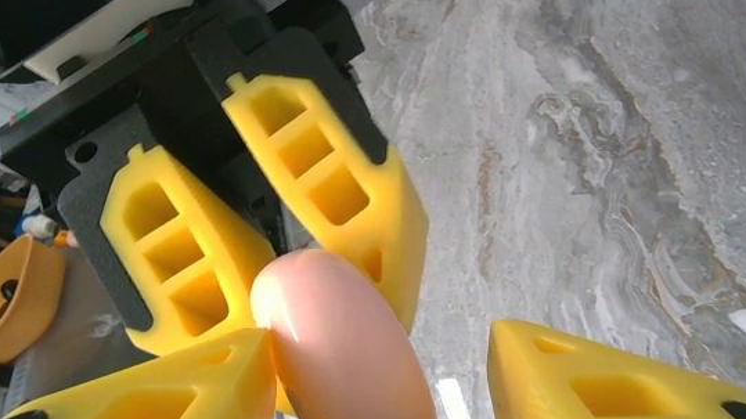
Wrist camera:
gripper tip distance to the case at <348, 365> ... 0.009m
